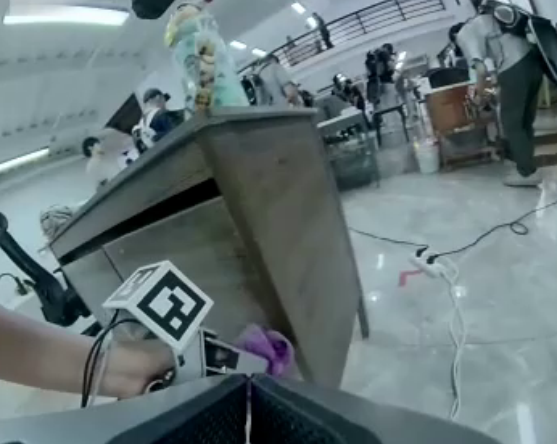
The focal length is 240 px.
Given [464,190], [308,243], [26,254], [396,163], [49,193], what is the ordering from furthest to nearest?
1. [49,193]
2. [396,163]
3. [464,190]
4. [26,254]
5. [308,243]

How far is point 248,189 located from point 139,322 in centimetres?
18.3

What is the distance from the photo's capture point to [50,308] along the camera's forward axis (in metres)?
1.038

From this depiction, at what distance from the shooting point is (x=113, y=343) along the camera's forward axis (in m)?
0.180

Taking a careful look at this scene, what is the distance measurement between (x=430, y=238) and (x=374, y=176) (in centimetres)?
153.6

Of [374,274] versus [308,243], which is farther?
[374,274]

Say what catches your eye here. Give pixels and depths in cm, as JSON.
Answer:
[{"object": "cabinet", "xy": [263, 234], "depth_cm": 29.0}, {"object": "cloth", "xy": [271, 349], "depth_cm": 28.0}]

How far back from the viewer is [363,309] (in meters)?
0.768

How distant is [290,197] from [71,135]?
5494 mm

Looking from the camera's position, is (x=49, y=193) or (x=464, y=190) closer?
(x=464, y=190)

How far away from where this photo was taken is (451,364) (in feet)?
1.867

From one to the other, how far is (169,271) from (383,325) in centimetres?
83.9

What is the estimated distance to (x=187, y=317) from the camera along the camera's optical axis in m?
0.206

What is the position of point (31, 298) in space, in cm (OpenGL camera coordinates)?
(-177.0, -49.9, -117.6)

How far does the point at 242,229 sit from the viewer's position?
0.277m

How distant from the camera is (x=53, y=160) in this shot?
386.5 centimetres

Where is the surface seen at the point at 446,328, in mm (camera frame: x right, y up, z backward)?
(570, -334, -691)

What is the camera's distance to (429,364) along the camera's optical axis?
60.0cm
